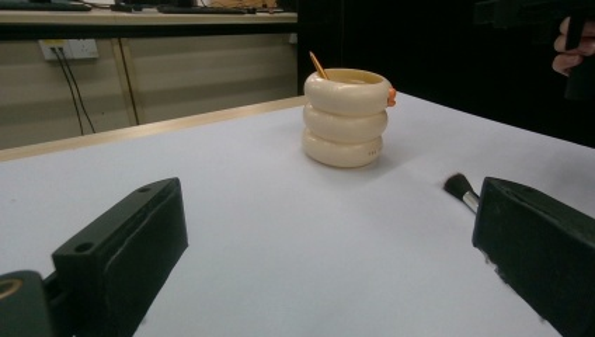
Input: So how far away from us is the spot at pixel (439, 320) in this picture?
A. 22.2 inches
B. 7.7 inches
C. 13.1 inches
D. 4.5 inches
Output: B
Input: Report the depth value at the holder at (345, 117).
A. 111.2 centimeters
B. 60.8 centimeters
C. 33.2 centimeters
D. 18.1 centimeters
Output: C
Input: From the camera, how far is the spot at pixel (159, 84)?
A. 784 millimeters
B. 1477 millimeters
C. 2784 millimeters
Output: B
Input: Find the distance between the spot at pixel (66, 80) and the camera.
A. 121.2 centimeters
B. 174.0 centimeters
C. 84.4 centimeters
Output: A
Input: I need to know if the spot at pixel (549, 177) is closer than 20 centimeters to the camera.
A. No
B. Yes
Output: A
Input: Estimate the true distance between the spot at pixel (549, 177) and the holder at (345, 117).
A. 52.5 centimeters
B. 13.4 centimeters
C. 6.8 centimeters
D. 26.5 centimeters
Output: D
